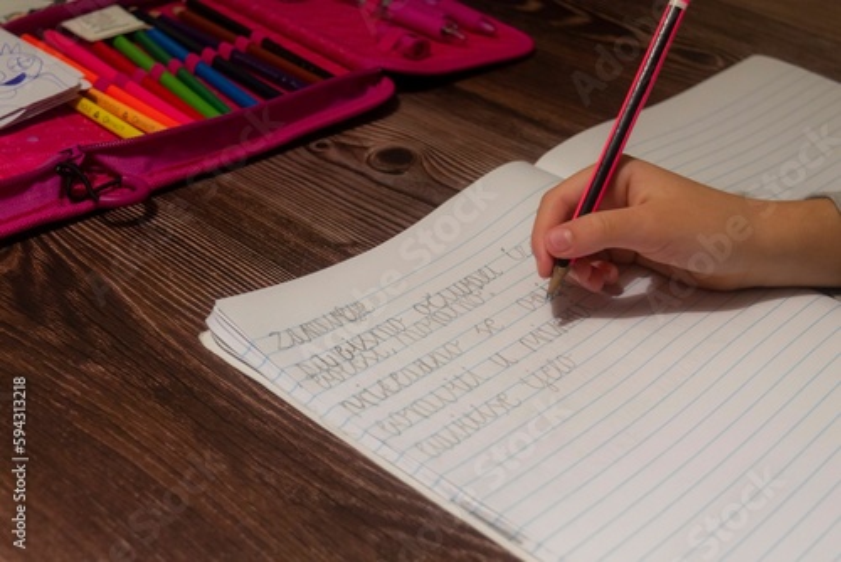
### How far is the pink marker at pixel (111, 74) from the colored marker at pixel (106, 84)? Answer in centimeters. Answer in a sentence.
From the pink marker at pixel (111, 74) to the colored marker at pixel (106, 84) it is 1.6 cm.

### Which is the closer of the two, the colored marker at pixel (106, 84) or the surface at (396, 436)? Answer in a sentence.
Between the colored marker at pixel (106, 84) and the surface at (396, 436), the one that comes first in depth is the surface at (396, 436).

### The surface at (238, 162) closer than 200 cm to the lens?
Yes.

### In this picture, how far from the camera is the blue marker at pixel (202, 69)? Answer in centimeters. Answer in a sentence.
The depth of the blue marker at pixel (202, 69) is 110.8 cm.

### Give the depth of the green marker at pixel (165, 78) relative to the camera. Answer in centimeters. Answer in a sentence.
Seen from the camera, the green marker at pixel (165, 78) lies at a depth of 109.4 cm.

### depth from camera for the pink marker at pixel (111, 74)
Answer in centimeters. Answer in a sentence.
From where the picture was taken, the pink marker at pixel (111, 74) is about 108.7 cm away.

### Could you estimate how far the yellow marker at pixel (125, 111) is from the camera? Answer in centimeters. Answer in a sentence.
In camera coordinates, the yellow marker at pixel (125, 111) has a depth of 105.4 cm.

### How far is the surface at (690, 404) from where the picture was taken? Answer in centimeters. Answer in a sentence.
The photo places the surface at (690, 404) at a depth of 87.7 cm.

